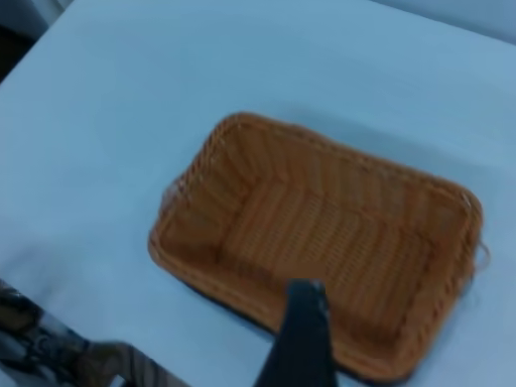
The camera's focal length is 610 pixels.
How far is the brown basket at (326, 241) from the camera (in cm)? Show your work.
True size ≈ 32.1 cm
Edges: (190, 166), (454, 304)
Apparent size = sqrt((454 - 190)^2 + (304 - 166)^2) = 298 px
Distance = focal length * true size / apparent size = 610 * 32.1 / 298 = 65.7 cm
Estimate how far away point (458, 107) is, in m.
0.759
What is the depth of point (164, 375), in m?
0.717
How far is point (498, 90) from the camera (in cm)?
75.7
